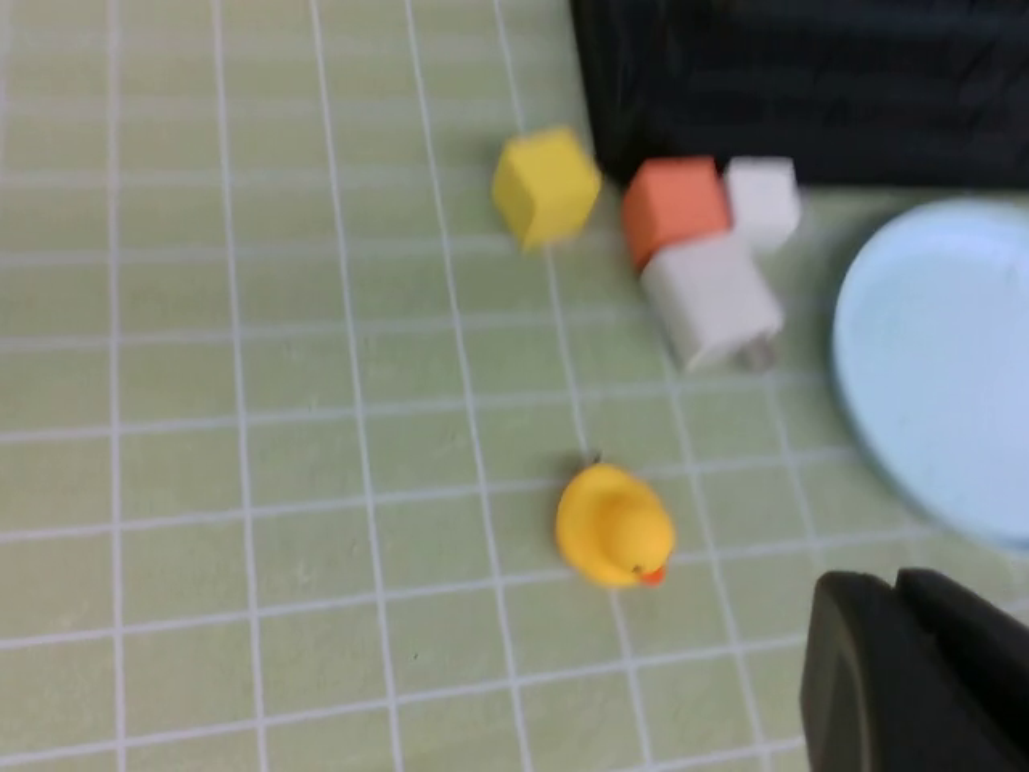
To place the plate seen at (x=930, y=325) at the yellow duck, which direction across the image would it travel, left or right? left
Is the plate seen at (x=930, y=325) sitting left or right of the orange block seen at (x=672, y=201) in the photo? right
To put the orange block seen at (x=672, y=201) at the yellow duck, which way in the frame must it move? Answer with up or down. down
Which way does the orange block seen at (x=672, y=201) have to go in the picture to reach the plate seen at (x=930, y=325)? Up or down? down
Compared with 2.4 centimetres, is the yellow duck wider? Yes.
